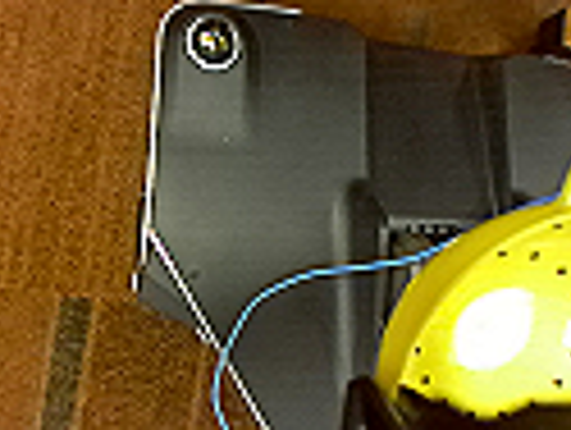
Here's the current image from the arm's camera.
Q: how far is it the yellow perforated colander-like bowl at (564, 304) to pixel (390, 363)
I need it in cm.
A: 6.0
Q: Is pixel (139, 43) nearer the camera than pixel (390, 363), or is it the reverse?
A: pixel (390, 363)
Q: Is the separation between pixel (559, 381) and the camera under 6 cm? (Y/N)
A: N
Q: farther from camera: the yellow perforated colander-like bowl at (564, 304) or pixel (285, 57)?
A: pixel (285, 57)
Q: Taking depth into account, what's the distance between pixel (312, 400) and pixel (139, 43) (cm)?
A: 61.2
